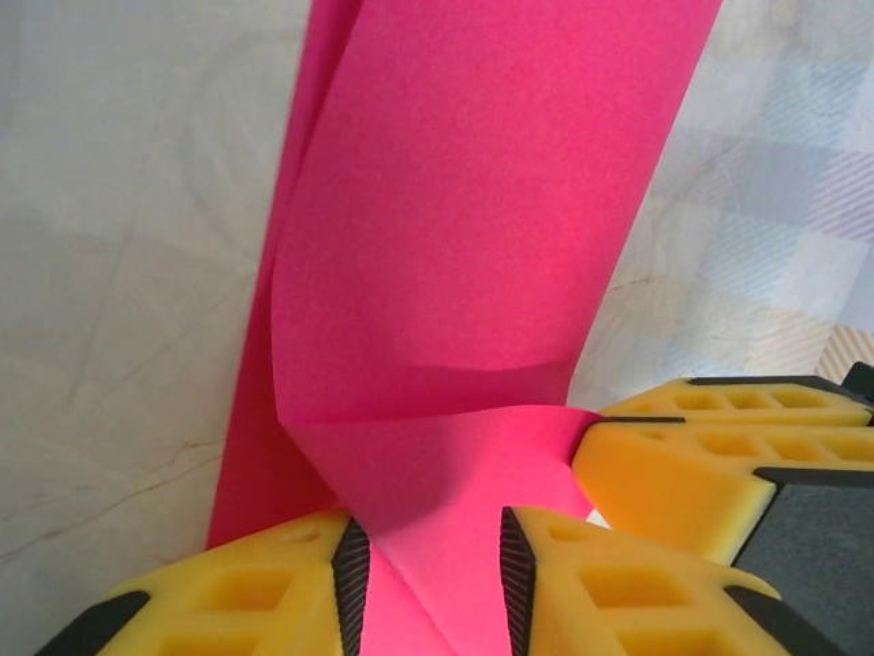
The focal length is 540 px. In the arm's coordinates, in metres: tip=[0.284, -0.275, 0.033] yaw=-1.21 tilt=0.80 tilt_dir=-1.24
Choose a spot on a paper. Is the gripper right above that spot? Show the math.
Paper: at (464, 205)
Where the gripper would land: (394, 502)
Error right in the image: about 0.020 m
Error up in the image: about 0.051 m
Image right, in the arm's axes = (cos(yaw), sin(yaw)) = (cos(-1.21), sin(-1.21)) = (0.353, -0.936)
Image up, in the arm's axes = (-sin(yaw), cos(yaw)) = (0.936, 0.353)
Move = error right * image right + error up * image up = 0.020 * (0.353, -0.936) + 0.051 * (0.936, 0.353) = (0.055, -0.001) m
Goal = tip + move = (0.284, -0.275) + (0.055, -0.001) = (0.339, -0.276) m
Length of the move = sqrt(0.055^2 + (-0.001)^2) = 0.055 m
Lined up (within 0.02 m)? 0.055 >= 0.02, so no
